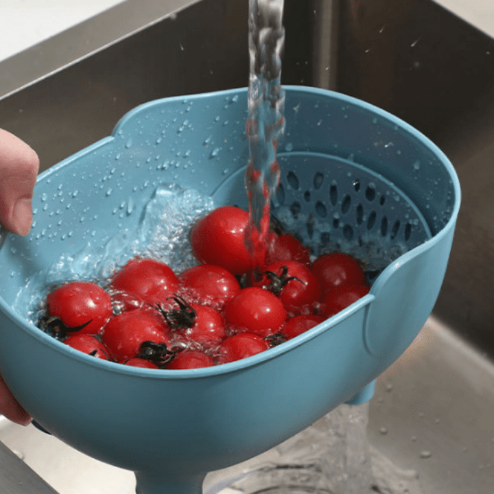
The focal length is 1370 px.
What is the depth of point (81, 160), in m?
0.578
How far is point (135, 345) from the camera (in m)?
0.564
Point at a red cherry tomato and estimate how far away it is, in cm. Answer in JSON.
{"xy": [224, 239], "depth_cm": 60.6}
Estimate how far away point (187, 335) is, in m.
0.575
